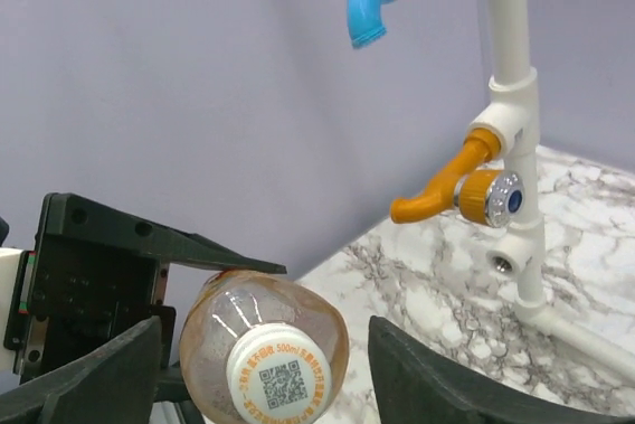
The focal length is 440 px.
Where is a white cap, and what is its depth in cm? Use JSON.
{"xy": [278, 371], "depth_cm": 15.0}
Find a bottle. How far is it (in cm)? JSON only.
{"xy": [263, 346], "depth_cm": 15.0}
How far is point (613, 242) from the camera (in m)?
0.566
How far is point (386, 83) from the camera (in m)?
0.678
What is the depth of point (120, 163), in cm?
56.4
